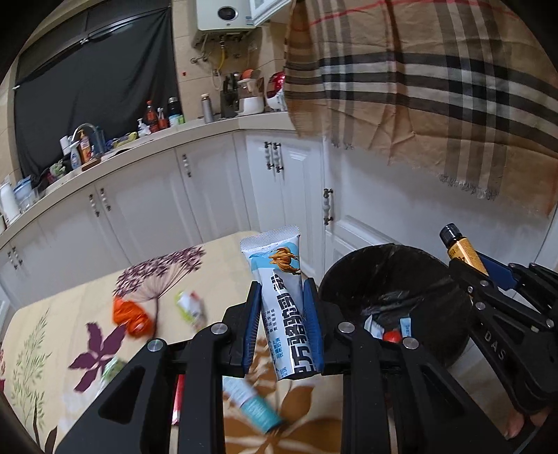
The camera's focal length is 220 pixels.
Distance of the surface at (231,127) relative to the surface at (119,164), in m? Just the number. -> 0.557
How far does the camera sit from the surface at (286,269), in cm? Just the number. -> 12.0
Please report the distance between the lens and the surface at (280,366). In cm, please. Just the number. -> 7.9
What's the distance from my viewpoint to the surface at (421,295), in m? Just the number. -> 0.346
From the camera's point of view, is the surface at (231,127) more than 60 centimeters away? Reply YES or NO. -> YES
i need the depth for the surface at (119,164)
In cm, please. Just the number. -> 70.1
